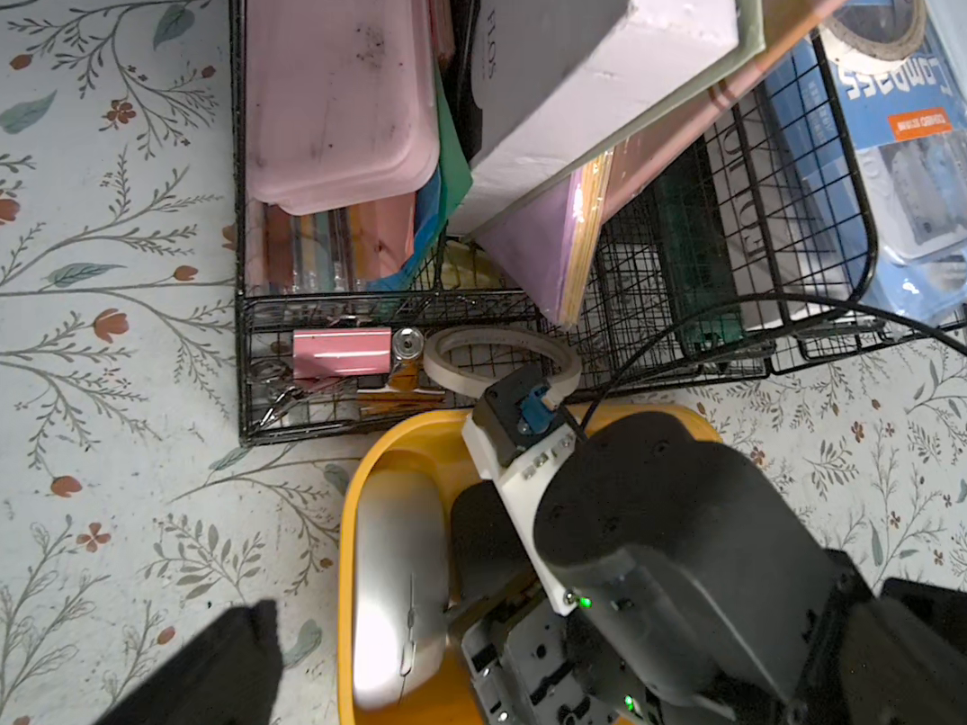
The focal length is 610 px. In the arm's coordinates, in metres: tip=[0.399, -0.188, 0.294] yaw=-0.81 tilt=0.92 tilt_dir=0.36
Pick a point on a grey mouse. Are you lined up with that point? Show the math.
Grey mouse: pixel (401, 597)
Where the gripper would land, going straight down: (319, 560)
Error right in the image ≈ 0.038 m
Error up in the image ≈ -0.017 m
Image right, in the arm's axes = (cos(yaw), sin(yaw)) = (cos(-0.81), sin(-0.81)) = (0.689, -0.724)
Image up, in the arm's axes = (-sin(yaw), cos(yaw)) = (0.724, 0.689)
Move = error right × image right + error up × image up = 0.038 × (0.689, -0.724) + (-0.017) × (0.724, 0.689) = (0.014, -0.039) m
Goal = tip + move = (0.399, -0.188) + (0.014, -0.039) = (0.413, -0.227) m
Length of the move = √(0.014² + (-0.039)²) = 0.041 m
Lined up (within 0.02 m)? 0.041 ≥ 0.02, so no
